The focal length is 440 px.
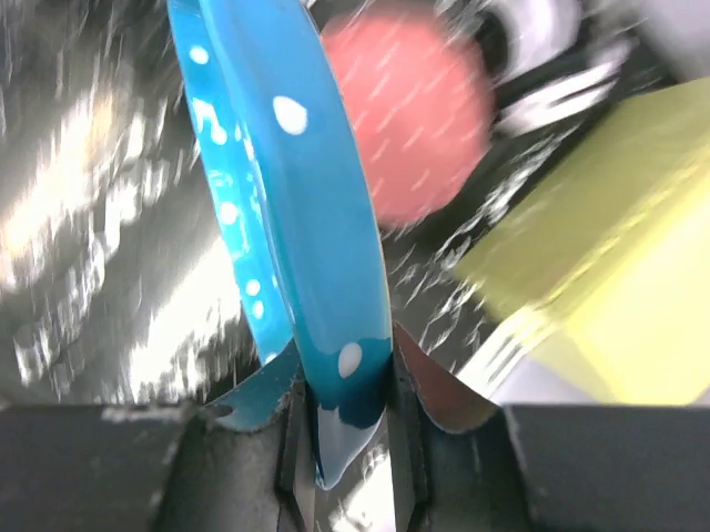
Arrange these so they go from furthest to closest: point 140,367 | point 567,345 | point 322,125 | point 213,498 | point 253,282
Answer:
1. point 140,367
2. point 567,345
3. point 253,282
4. point 322,125
5. point 213,498

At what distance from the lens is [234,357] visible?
1.527 ft

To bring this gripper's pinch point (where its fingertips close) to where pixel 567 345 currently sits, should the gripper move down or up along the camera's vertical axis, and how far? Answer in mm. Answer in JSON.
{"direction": "down", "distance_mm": 36}

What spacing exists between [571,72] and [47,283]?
528 millimetres

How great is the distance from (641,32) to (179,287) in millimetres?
577

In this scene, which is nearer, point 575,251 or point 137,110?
point 575,251

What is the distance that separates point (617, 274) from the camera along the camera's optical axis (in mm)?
302

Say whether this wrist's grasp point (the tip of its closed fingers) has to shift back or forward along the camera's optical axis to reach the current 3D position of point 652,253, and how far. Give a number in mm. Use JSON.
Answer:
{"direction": "forward", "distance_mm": 151}

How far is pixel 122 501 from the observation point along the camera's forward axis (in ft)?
0.098

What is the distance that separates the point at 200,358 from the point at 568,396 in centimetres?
39.9

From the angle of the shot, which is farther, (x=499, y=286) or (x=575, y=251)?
(x=499, y=286)

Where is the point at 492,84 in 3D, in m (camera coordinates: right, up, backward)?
(0.127, 0.178, -0.412)

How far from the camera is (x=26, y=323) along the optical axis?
0.424 metres

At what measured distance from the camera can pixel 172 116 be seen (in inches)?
16.37

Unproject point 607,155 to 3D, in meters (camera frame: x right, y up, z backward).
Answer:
(0.246, 0.114, -0.426)

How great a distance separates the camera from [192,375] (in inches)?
18.14

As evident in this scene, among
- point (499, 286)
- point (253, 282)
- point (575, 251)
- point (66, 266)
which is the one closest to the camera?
point (253, 282)

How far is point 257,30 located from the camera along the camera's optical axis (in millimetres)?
81

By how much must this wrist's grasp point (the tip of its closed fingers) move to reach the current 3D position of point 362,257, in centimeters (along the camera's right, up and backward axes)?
(0.2, 2.2, 5.9)

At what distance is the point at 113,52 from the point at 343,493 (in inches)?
20.77

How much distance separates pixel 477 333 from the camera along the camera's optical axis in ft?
1.676

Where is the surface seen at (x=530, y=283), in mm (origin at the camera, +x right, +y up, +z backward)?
(142, -10, -360)

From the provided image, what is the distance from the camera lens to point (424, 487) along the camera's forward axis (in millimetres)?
63

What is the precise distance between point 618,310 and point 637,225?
66mm

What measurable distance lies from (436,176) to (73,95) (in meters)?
0.356

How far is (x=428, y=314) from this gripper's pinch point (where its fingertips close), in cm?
35.7

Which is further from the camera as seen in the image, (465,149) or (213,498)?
(465,149)
